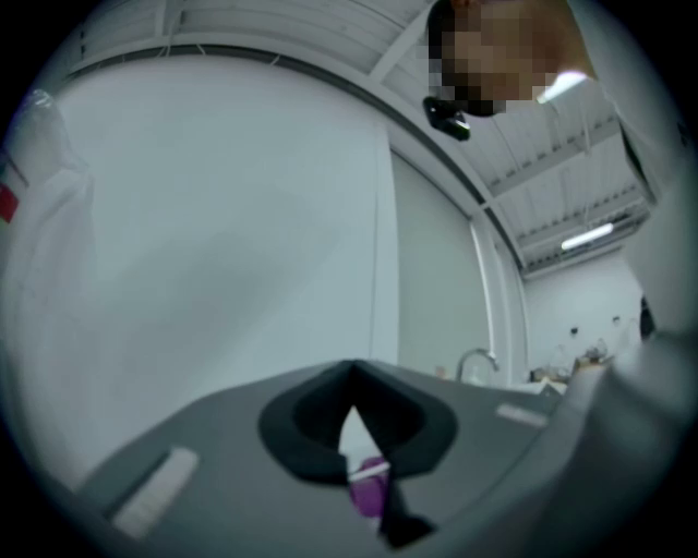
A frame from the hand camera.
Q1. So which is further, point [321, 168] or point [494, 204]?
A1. Point [494, 204]

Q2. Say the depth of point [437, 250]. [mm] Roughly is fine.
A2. 1001 millimeters

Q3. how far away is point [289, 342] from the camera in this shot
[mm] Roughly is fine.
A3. 292 millimeters

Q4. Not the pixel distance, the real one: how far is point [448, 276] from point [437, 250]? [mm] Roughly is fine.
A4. 188 millimeters

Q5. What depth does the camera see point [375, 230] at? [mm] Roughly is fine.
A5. 497 millimeters

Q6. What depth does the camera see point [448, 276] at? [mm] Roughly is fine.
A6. 991 millimeters

